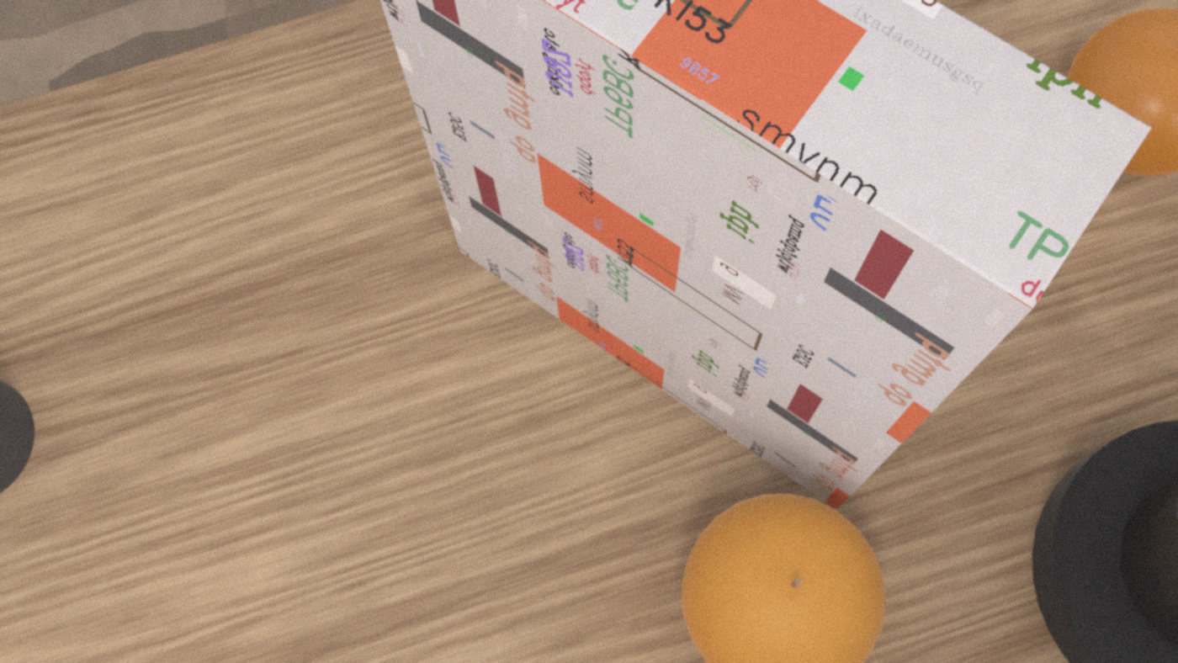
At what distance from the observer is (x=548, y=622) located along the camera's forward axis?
552mm

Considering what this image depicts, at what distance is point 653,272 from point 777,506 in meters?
0.115

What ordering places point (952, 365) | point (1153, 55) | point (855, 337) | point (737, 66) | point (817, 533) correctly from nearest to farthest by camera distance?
point (737, 66), point (952, 365), point (855, 337), point (817, 533), point (1153, 55)

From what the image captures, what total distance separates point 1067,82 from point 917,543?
0.289m

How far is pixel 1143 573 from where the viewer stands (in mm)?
499

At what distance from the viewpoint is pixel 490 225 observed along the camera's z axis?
0.532 meters

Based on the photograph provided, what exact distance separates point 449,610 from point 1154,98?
0.371 meters

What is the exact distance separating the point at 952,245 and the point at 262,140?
407mm

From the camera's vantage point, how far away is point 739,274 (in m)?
0.400

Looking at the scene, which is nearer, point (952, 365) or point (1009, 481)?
point (952, 365)

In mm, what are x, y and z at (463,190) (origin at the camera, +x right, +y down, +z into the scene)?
(-50, -56, 515)

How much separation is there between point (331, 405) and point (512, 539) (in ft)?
0.335

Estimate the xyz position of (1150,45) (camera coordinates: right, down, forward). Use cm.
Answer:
(24.0, -12.2, 55.4)

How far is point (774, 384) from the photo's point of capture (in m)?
0.470

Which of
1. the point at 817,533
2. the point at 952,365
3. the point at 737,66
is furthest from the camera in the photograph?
the point at 817,533

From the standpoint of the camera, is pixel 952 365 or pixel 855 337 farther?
pixel 855 337

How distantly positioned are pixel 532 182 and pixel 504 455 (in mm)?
163

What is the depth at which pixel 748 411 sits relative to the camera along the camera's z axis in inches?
20.51

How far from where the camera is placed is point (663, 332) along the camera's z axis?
1.654 feet

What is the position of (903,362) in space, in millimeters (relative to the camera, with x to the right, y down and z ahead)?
(91, 9, 375)

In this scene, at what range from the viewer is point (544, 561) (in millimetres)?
560

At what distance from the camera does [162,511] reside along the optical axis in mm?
569
